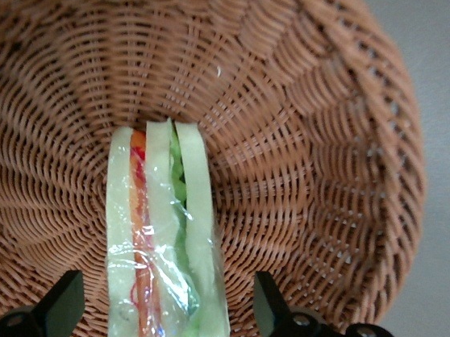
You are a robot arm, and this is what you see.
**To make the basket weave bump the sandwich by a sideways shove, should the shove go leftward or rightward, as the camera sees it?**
Leftward.

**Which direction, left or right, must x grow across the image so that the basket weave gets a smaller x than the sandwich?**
Left.

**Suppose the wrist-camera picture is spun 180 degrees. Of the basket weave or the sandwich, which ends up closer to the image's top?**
The sandwich.

